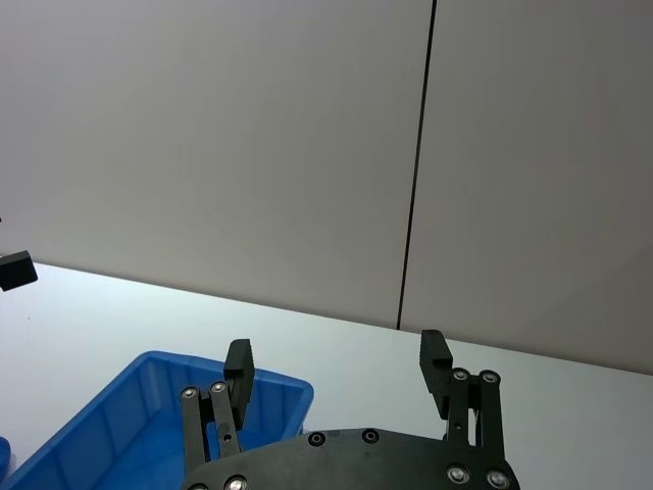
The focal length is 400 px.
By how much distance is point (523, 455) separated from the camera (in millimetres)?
382

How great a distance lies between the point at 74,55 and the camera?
1.879 ft

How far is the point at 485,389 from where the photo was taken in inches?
5.40

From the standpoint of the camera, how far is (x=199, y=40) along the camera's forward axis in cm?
51.2

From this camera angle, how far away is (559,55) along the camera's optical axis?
401 millimetres

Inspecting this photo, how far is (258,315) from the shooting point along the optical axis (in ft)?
1.946

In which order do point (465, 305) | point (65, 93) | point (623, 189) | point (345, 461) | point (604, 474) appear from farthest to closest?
point (65, 93) → point (465, 305) → point (623, 189) → point (604, 474) → point (345, 461)

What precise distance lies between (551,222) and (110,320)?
595 millimetres

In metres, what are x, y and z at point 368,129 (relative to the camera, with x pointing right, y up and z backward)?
(0.054, 0.141, -0.488)

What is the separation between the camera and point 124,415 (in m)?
0.368

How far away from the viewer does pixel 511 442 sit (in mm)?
395

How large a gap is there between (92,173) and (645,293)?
2.583 feet

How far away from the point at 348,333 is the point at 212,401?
43.2cm

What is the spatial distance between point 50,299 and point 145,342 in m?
0.211

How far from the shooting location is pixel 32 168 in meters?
0.684

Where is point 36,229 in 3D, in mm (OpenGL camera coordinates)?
(-531, 30, -734)

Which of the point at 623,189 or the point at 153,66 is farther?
the point at 153,66

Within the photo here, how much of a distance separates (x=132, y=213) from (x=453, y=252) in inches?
19.79

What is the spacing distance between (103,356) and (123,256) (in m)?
0.230

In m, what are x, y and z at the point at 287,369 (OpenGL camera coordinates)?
(-0.045, -0.151, -0.489)

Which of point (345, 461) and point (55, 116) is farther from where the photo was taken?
point (55, 116)

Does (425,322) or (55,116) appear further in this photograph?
(55,116)

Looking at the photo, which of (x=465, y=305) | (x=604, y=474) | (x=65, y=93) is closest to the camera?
(x=604, y=474)
